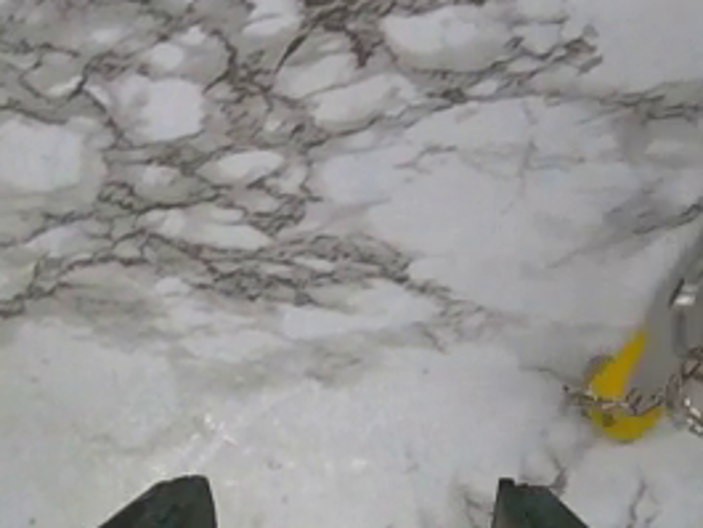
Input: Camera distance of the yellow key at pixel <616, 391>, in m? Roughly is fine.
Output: Approx. 0.31 meters.
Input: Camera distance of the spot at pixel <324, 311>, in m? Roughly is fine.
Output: Approx. 0.32 meters.
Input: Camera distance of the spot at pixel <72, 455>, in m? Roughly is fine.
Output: Approx. 0.32 meters.
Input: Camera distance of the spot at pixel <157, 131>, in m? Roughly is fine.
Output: Approx. 0.34 meters.
